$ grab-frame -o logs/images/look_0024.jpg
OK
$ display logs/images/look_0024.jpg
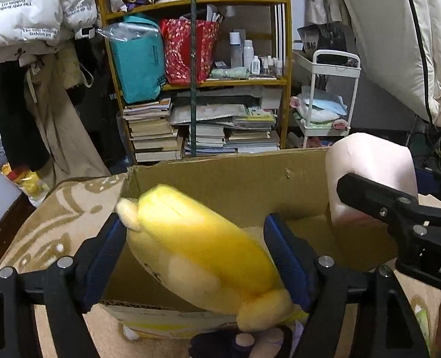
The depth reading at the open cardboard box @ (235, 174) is 23.6 cm.
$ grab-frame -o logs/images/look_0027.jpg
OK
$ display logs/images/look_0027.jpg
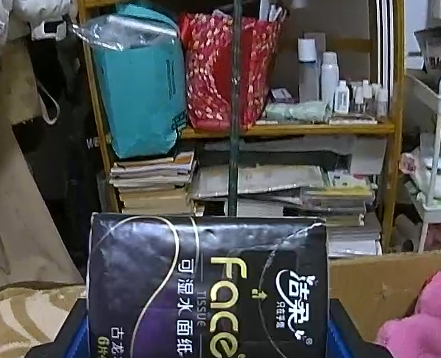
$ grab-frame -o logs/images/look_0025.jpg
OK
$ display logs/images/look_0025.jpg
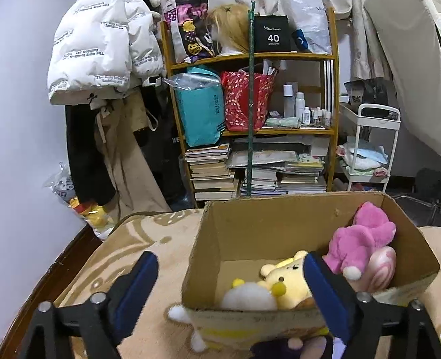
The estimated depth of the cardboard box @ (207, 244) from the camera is 22.5 cm.
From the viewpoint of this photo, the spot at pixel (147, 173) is 92.7 cm away.
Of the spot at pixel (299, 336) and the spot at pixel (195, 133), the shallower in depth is the spot at pixel (299, 336).
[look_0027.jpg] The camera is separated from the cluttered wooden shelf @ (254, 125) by 90.7 cm.
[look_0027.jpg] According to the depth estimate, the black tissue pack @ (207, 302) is 10.1 cm from the camera.
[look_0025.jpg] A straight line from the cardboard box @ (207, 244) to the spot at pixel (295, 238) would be 12.3 cm long.
